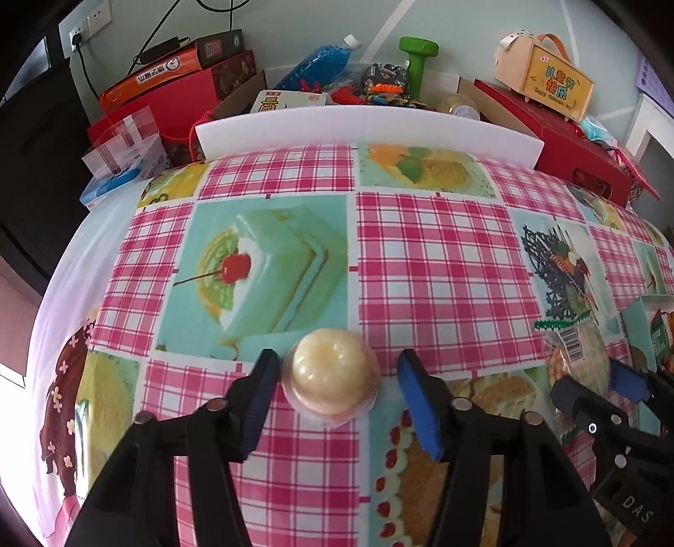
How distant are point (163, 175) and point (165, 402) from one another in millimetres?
214

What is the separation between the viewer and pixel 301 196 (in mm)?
175

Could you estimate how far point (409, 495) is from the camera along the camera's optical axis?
0.089 m

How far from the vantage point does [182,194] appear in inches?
7.11

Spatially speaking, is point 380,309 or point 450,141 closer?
point 380,309

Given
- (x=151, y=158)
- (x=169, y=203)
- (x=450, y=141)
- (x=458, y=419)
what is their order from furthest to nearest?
(x=151, y=158)
(x=450, y=141)
(x=169, y=203)
(x=458, y=419)

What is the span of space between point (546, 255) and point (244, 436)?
0.740ft

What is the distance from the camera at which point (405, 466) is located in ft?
0.318

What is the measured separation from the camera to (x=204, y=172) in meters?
0.194

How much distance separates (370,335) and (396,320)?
1.7 centimetres

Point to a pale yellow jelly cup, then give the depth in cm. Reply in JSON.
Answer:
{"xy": [331, 381], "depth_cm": 8.8}

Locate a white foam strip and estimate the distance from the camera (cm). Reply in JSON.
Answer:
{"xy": [367, 126], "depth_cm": 21.8}

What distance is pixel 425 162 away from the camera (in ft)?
0.639

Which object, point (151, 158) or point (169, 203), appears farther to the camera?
point (151, 158)

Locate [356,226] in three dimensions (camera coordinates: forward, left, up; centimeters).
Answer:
(16.3, -1.3, 4.1)

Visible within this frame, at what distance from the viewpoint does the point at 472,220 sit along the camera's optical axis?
166mm

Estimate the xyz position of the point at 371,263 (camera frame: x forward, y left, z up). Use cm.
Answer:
(15.1, -2.1, 1.5)

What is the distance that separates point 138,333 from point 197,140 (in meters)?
0.236

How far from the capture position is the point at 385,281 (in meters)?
0.146
